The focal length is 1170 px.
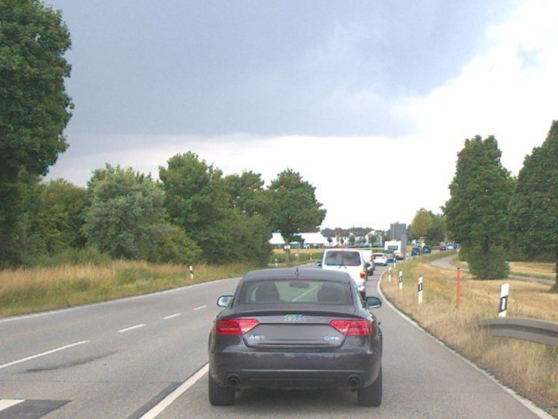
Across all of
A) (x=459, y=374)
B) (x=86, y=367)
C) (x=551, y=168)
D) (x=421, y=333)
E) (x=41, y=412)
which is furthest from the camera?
(x=551, y=168)

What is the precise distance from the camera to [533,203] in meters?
67.0

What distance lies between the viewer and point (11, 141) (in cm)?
3563

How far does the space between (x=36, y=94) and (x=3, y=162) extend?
230cm

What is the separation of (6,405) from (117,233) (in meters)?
64.8

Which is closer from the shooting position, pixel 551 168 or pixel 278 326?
pixel 278 326

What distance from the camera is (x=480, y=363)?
678 inches

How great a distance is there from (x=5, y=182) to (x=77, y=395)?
26997 millimetres

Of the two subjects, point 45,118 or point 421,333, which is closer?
point 421,333

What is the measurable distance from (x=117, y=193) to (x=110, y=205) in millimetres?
1140

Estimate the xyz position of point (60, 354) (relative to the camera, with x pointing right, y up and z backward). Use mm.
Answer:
(-3498, -2220, -18938)

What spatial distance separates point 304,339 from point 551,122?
59.9m

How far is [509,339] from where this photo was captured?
18.0 metres

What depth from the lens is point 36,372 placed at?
16.1 metres

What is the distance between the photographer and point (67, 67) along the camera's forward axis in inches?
1513

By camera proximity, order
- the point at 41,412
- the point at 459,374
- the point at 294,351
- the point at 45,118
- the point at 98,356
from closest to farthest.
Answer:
the point at 294,351
the point at 41,412
the point at 459,374
the point at 98,356
the point at 45,118

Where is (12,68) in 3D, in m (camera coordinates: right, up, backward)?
(-7.77, 3.91, -35.01)

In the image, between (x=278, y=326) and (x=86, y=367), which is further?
(x=86, y=367)

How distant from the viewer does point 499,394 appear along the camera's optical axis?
13.2m

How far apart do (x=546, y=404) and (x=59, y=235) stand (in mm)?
60776

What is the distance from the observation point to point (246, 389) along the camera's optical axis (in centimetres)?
1135

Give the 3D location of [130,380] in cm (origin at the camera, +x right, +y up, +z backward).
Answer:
(-187, -206, -1484)

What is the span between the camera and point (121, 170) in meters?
75.8
